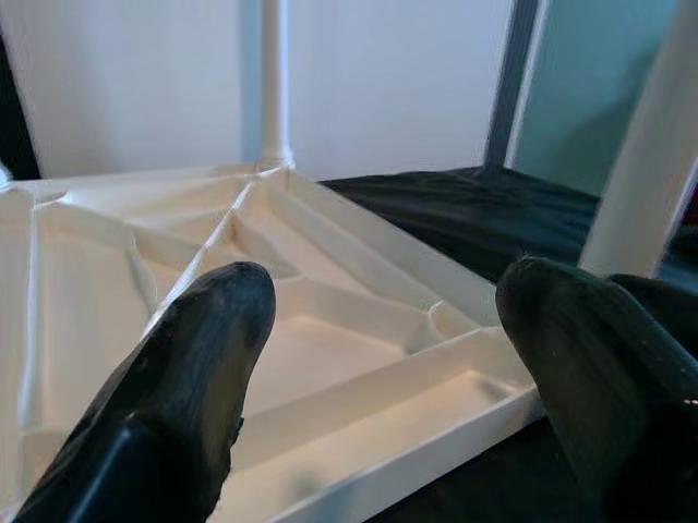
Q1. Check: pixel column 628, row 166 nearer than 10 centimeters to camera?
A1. no

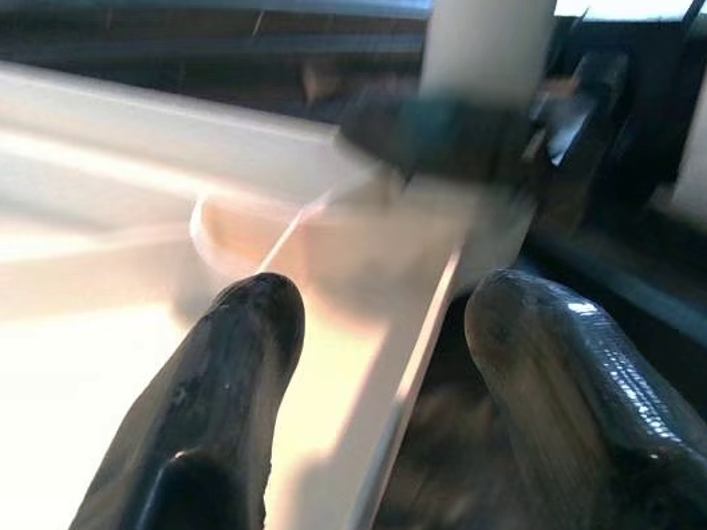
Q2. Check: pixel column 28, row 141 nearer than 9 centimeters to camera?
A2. no

